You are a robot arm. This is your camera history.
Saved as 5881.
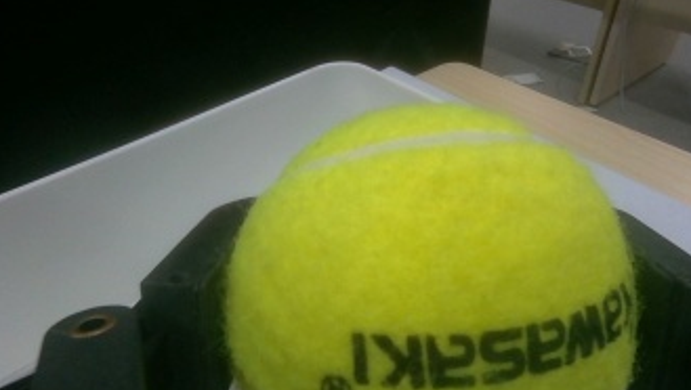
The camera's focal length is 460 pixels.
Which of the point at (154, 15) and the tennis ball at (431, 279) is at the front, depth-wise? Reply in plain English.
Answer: The tennis ball at (431, 279) is in front.
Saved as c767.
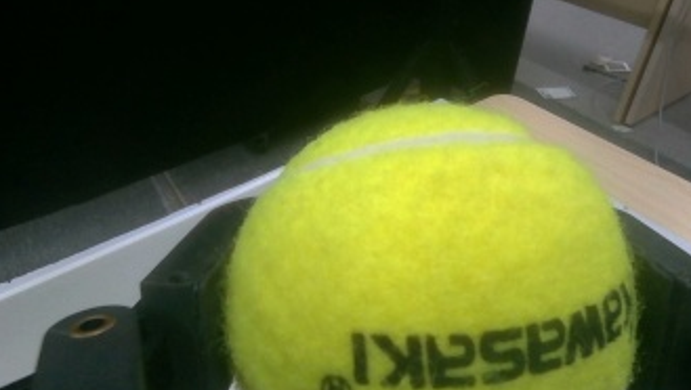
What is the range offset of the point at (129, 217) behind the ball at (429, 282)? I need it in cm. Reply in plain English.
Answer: 123.4cm farther.
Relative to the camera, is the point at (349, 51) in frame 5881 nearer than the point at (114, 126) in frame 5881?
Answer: No
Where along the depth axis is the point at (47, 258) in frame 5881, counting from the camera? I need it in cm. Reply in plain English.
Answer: It's roughly 21.2cm from the lens.
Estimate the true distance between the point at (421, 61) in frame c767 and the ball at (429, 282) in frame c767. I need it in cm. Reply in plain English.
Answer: 142.3cm
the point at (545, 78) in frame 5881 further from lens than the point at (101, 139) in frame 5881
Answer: Yes
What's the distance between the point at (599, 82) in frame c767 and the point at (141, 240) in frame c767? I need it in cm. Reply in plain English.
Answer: About 198.7cm.
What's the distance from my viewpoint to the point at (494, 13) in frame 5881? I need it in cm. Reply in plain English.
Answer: 231.4cm or so.
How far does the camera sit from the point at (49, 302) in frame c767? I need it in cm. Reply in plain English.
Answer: The depth is 18.1cm.
